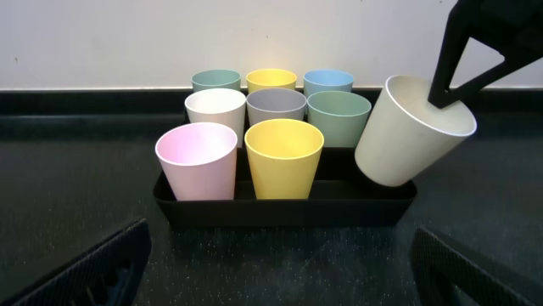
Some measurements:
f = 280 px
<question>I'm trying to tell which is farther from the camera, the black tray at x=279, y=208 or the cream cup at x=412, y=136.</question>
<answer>The black tray.</answer>
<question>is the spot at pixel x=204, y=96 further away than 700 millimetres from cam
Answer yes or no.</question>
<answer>No.</answer>
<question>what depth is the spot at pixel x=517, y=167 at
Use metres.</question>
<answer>0.368 metres.</answer>
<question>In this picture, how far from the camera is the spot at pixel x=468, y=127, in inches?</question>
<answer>8.5 inches.</answer>
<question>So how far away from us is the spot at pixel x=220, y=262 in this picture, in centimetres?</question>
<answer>24.9 centimetres.</answer>
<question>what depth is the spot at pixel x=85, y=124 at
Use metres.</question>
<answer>0.466 metres.</answer>
